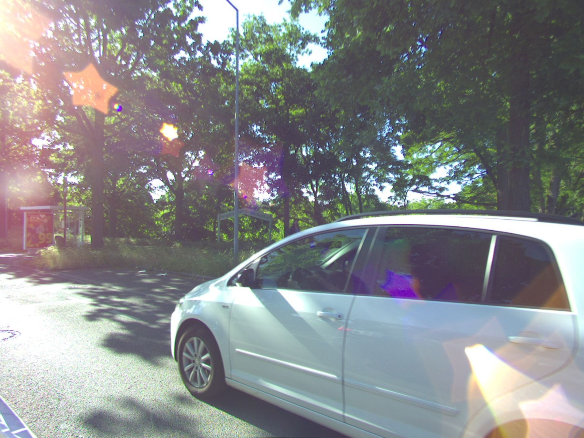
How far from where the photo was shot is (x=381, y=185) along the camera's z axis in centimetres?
2133

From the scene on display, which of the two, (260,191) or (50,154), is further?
(50,154)

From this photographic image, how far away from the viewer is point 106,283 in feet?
31.7

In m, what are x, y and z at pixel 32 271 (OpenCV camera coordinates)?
(-9.14, 1.81, 12.52)

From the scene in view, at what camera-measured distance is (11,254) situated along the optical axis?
1967cm

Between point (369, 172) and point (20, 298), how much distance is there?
19557 millimetres

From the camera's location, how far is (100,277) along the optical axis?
1091 cm

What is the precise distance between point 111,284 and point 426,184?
17.7 metres

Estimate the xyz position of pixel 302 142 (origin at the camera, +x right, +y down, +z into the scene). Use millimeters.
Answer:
(430, -3145, 15333)

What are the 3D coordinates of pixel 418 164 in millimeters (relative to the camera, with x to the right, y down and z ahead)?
(8650, -3680, 25320)

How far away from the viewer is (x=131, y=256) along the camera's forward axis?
13362 millimetres

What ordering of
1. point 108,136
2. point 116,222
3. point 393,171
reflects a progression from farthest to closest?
point 116,222, point 393,171, point 108,136

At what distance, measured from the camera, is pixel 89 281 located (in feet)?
33.3

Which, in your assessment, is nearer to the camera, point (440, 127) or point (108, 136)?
point (440, 127)

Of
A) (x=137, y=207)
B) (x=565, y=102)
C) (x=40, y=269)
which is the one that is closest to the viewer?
(x=565, y=102)

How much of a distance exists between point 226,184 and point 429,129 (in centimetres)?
1248

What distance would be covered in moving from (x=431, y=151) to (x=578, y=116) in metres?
21.8

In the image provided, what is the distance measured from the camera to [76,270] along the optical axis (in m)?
12.2

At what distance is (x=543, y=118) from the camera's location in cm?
495

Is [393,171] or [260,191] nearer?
[260,191]

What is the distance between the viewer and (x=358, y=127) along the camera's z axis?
5465 mm

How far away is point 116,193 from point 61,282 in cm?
2350

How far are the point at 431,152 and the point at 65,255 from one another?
23.8m
